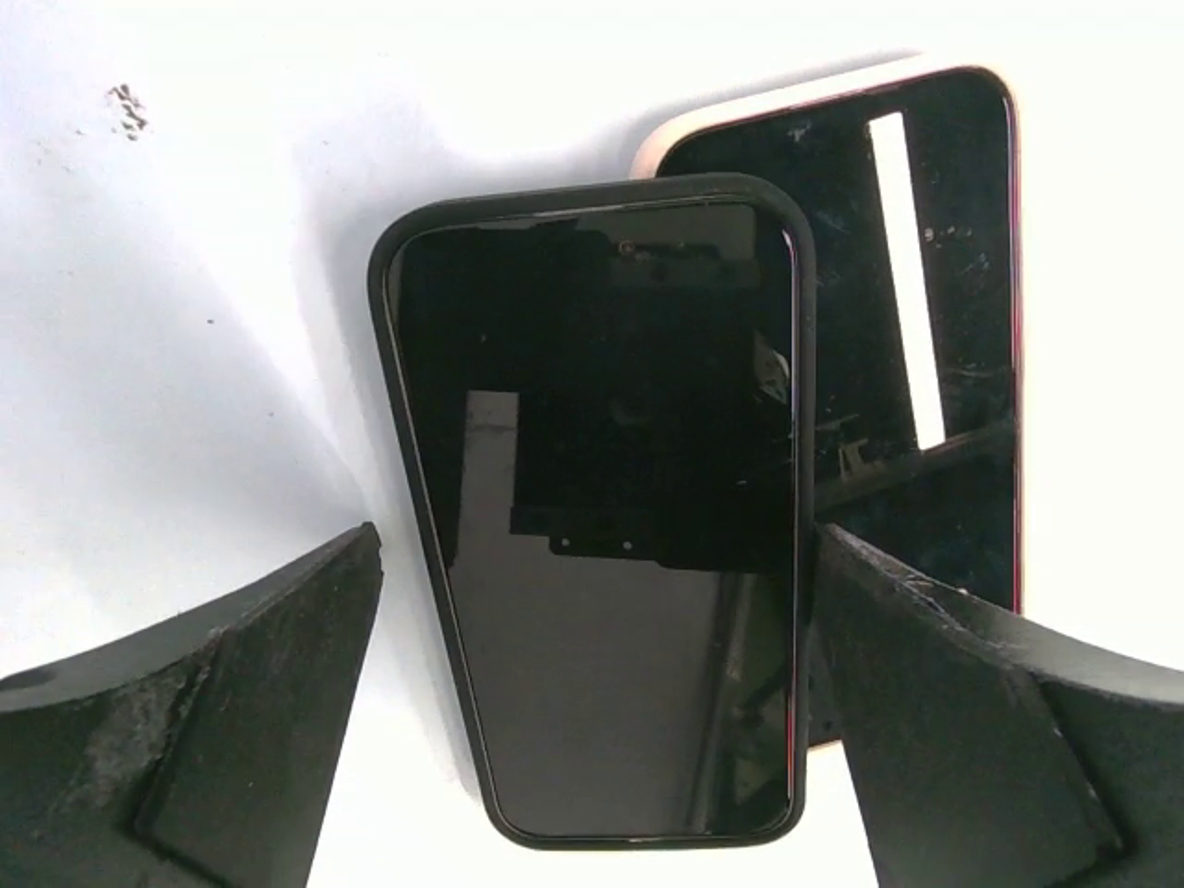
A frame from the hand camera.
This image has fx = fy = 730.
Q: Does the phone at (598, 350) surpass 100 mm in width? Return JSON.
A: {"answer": false}
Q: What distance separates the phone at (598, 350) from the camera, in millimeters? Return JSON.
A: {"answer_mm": 132}
